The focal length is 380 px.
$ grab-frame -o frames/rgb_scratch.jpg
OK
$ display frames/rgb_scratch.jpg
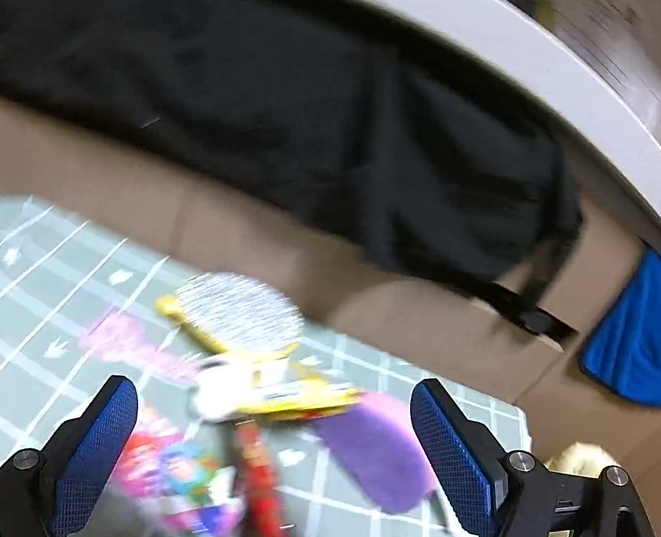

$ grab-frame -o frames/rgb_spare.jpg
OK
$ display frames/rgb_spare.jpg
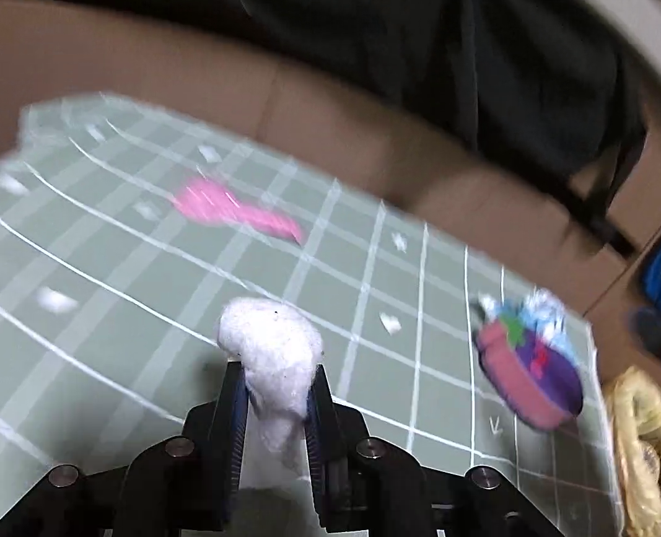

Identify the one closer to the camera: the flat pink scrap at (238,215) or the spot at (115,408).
the spot at (115,408)
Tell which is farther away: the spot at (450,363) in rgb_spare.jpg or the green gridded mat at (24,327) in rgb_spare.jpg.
the spot at (450,363) in rgb_spare.jpg
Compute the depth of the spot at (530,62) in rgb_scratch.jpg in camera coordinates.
22.7 centimeters
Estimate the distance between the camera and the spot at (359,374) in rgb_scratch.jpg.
34.4 centimeters
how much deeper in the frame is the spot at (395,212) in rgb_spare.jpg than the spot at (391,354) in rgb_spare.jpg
12.7 centimeters
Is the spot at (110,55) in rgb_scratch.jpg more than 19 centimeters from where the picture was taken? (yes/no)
yes
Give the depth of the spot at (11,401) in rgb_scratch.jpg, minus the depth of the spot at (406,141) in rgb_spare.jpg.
-17.2 centimeters
